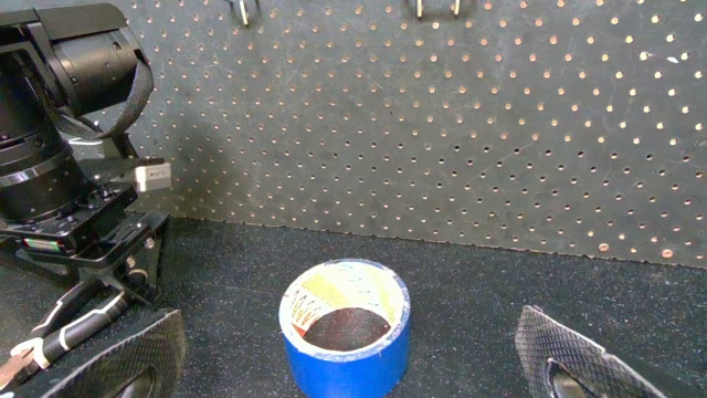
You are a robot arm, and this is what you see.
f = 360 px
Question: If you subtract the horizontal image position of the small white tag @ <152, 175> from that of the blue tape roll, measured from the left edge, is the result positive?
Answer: yes

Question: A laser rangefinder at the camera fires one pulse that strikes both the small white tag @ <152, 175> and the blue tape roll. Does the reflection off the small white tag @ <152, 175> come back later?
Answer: yes

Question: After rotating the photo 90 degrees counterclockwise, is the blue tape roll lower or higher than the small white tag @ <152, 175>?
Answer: higher

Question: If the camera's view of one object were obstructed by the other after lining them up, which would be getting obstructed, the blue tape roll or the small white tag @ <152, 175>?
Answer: the small white tag

